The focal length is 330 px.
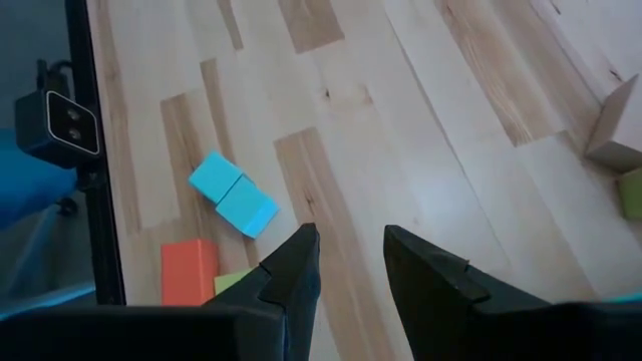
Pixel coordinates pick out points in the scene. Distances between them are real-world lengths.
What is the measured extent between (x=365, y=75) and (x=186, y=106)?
16.2 cm

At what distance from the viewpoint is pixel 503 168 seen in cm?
24.7

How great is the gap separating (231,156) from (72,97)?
17.2 cm

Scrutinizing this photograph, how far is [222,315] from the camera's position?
3.5 centimetres

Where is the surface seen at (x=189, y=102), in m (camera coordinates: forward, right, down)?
(0.291, -0.123, -0.072)

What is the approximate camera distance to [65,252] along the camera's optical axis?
3.788 ft

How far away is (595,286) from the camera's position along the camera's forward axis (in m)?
0.217

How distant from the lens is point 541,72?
267mm

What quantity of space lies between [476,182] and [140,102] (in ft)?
0.978

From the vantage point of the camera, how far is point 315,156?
26.4 centimetres

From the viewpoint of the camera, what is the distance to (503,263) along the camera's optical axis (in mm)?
227

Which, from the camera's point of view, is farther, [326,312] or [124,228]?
[124,228]

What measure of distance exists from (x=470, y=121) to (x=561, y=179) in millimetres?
78

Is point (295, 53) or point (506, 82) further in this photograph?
point (295, 53)

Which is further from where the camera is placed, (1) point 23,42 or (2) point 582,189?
(1) point 23,42

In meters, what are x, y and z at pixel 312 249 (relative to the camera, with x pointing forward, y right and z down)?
(0.085, -0.003, 0.018)

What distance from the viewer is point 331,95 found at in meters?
0.279

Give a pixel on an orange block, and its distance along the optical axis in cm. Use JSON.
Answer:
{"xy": [188, 271], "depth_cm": 21.3}
